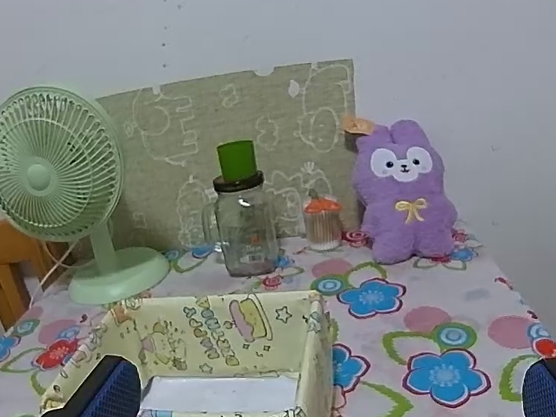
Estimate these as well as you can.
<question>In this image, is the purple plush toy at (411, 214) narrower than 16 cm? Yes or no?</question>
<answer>Yes.</answer>
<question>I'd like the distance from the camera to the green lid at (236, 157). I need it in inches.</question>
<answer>24.0</answer>
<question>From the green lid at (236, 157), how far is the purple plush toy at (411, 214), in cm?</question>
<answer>25.1</answer>
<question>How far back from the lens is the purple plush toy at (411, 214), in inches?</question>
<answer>24.9</answer>
